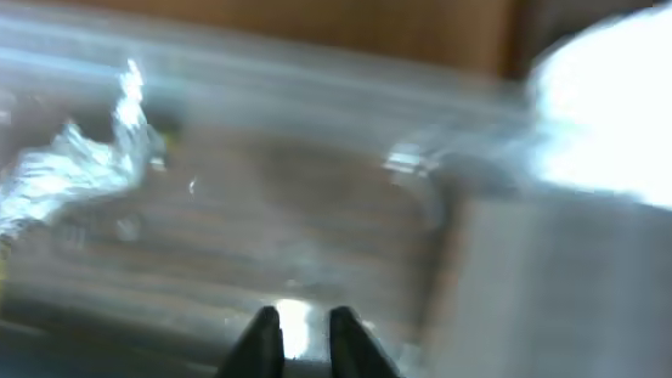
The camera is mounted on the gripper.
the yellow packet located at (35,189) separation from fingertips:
16.8 cm.
